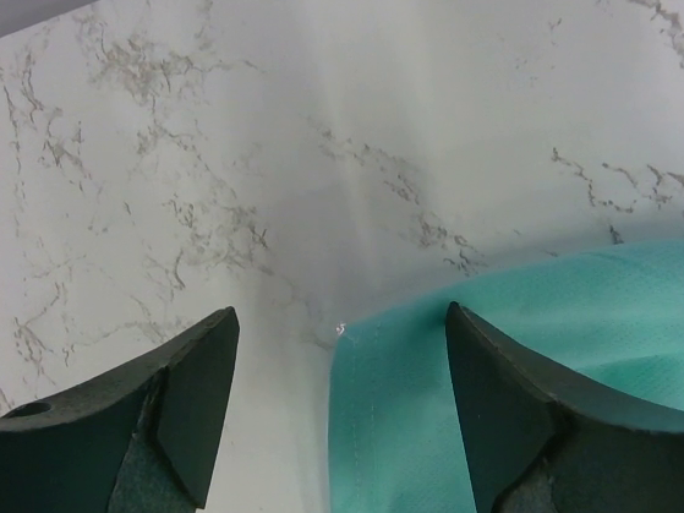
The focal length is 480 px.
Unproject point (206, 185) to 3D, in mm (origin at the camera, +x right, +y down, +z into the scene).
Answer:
(-50, -26, 176)

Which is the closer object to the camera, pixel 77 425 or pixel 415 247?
pixel 77 425

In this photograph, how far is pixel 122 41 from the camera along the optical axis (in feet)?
0.581

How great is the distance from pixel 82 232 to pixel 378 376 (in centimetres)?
12.6

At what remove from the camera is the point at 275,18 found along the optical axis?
0.548 feet

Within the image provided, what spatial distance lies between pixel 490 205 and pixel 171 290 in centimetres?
12.0

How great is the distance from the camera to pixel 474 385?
118 mm

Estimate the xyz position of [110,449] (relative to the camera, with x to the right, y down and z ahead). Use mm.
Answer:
(-34, 28, 70)

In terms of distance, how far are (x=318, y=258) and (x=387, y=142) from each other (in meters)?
0.047

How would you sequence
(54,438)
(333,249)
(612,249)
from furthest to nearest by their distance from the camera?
(333,249) > (612,249) > (54,438)

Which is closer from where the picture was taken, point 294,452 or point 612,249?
point 612,249

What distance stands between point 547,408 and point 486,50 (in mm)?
123

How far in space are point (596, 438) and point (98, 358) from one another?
0.183 metres

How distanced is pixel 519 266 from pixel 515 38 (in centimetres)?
7.4

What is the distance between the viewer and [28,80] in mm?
184

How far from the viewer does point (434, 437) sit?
0.165 m

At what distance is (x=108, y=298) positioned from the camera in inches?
7.32

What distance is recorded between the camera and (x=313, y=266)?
17.2 centimetres

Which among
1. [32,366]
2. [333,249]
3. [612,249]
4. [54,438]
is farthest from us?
[32,366]

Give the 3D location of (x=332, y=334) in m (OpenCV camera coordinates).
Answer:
(-0.003, 0.028, 0.172)

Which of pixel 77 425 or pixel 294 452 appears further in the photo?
pixel 294 452

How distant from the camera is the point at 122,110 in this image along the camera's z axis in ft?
0.587

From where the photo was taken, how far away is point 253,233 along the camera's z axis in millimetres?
174
